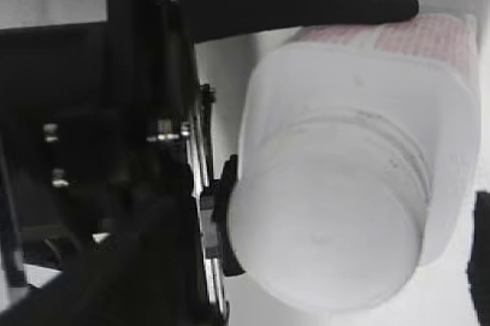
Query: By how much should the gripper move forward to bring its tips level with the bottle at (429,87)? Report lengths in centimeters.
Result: 1.9 cm
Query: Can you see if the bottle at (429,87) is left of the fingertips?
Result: Nope
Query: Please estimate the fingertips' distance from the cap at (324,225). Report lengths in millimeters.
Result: 12 mm
